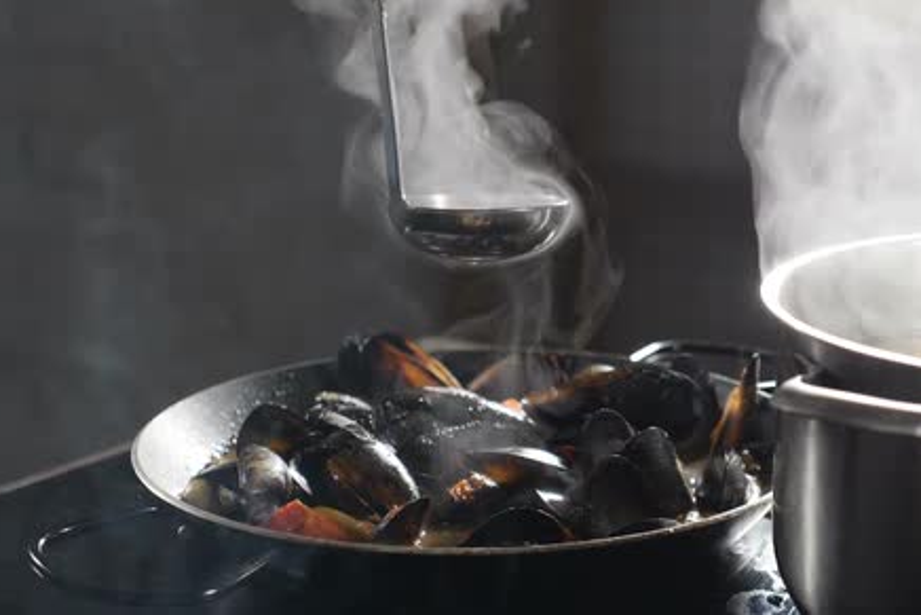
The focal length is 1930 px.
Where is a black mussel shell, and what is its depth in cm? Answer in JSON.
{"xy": [634, 402], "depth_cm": 93.6}
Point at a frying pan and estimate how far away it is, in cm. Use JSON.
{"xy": [400, 565], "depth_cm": 76.0}
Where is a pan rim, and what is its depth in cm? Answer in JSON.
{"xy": [459, 552], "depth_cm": 75.8}
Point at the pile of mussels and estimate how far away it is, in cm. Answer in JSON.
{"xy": [493, 453], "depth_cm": 85.2}
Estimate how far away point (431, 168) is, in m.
1.217
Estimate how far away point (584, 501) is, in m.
0.836
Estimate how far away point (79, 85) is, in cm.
118.5
